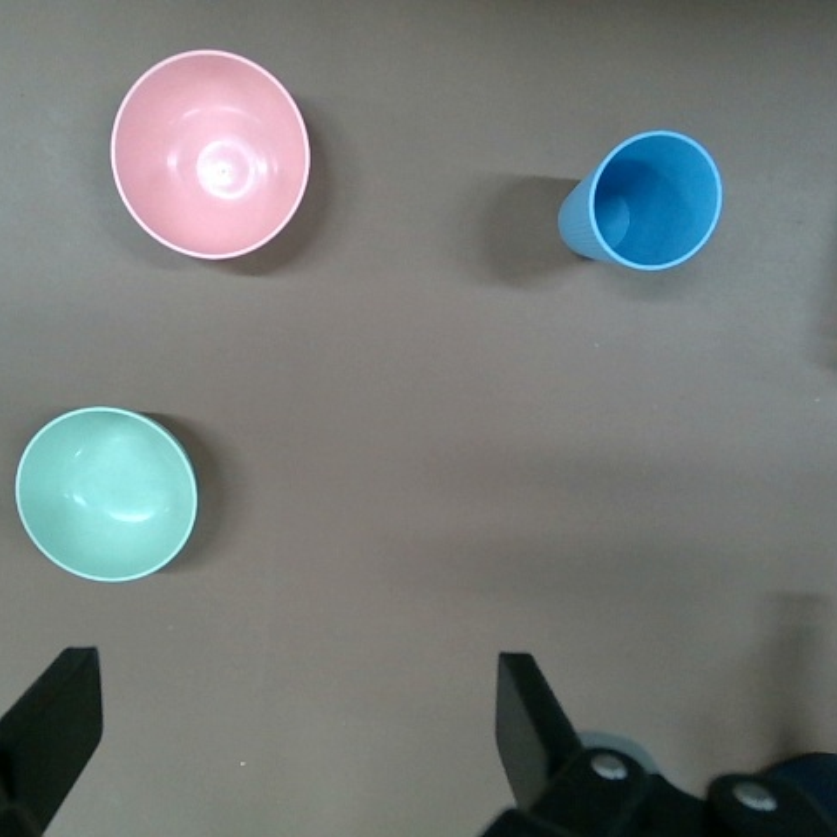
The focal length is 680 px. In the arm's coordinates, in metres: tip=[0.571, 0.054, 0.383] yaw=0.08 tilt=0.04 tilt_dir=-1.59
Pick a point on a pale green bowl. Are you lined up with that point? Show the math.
Pale green bowl: pixel (107, 492)
Going straight down, the gripper lands at: (333, 421)
Error right in the image: about -0.185 m
Error up in the image: about -0.055 m
Image right, in the arm's axes = (cos(yaw), sin(yaw)) = (cos(0.08), sin(0.08)) = (0.997, 0.080)
Image up, in the arm's axes = (-sin(yaw), cos(yaw)) = (-0.080, 0.997)
Move = error right * image right + error up * image up = -0.185 * (0.997, 0.080) + (-0.055) * (-0.080, 0.997) = (-0.180, -0.070) m
Goal = tip + move = (0.571, 0.054) + (-0.180, -0.070) = (0.391, -0.016) m
Length of the move = sqrt((-0.180)^2 + (-0.070)^2) = 0.193 m
Lined up (within 0.02 m)? 0.193 >= 0.02, so no
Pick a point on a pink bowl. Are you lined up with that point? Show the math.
Pink bowl: pixel (211, 147)
Going straight down, the gripper lands at: (333, 421)
Error right in the image: about -0.087 m
Error up in the image: about 0.209 m
Image right, in the arm's axes = (cos(yaw), sin(yaw)) = (cos(0.08), sin(0.08)) = (0.997, 0.080)
Image up, in the arm's axes = (-sin(yaw), cos(yaw)) = (-0.080, 0.997)
Move = error right * image right + error up * image up = -0.087 * (0.997, 0.080) + 0.209 * (-0.080, 0.997) = (-0.103, 0.201) m
Goal = tip + move = (0.571, 0.054) + (-0.103, 0.201) = (0.468, 0.255) m
Length of the move = sqrt((-0.103)^2 + 0.201^2) = 0.226 m
Lined up (within 0.02 m)? 0.226 >= 0.02, so no
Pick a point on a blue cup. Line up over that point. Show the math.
Blue cup: pixel (646, 210)
Going straight down, the gripper lands at: (333, 421)
Error right in the image: about 0.230 m
Error up in the image: about 0.157 m
Image right, in the arm's axes = (cos(yaw), sin(yaw)) = (cos(0.08), sin(0.08)) = (0.997, 0.080)
Image up, in the arm's axes = (-sin(yaw), cos(yaw)) = (-0.080, 0.997)
Move = error right * image right + error up * image up = 0.230 * (0.997, 0.080) + 0.157 * (-0.080, 0.997) = (0.217, 0.175) m
Goal = tip + move = (0.571, 0.054) + (0.217, 0.175) = (0.788, 0.229) m
Length of the move = sqrt(0.217^2 + 0.175^2) = 0.279 m
Already lined up (within 0.02 m)? 0.279 >= 0.02, so no
